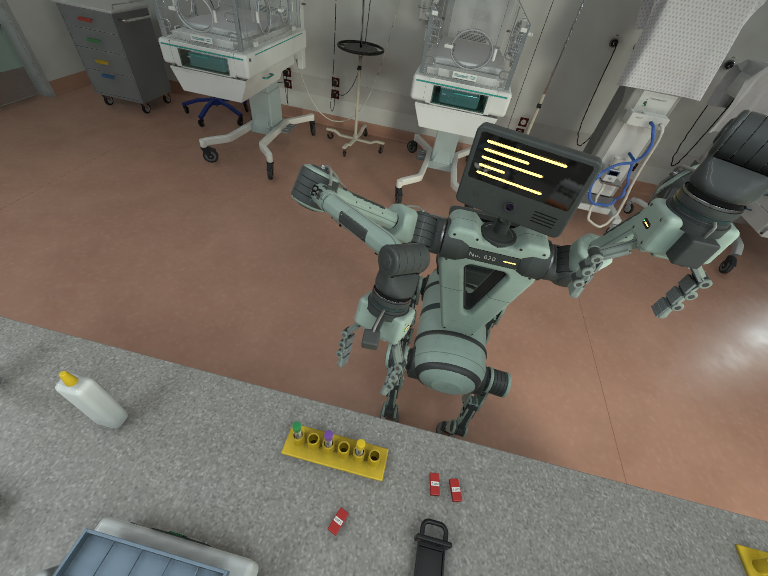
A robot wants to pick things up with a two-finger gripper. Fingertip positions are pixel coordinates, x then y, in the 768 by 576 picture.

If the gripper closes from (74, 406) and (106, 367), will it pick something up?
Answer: No

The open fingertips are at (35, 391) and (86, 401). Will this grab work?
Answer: No

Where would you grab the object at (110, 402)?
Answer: [[60, 404], [87, 363]]

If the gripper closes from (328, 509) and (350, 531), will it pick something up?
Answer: Yes

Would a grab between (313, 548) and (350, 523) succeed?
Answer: No

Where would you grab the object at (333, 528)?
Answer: [[328, 513], [348, 529]]

